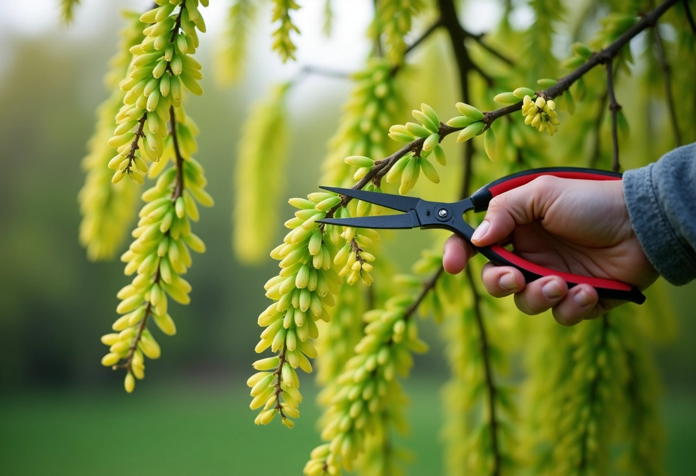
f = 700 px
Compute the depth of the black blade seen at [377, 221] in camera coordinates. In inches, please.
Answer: 14.8in
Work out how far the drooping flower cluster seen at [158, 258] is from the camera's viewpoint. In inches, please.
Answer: 15.7in
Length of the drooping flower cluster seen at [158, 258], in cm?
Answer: 15.9cm
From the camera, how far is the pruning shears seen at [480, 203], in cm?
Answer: 41.1cm
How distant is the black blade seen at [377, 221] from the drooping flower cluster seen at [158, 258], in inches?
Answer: 5.0in
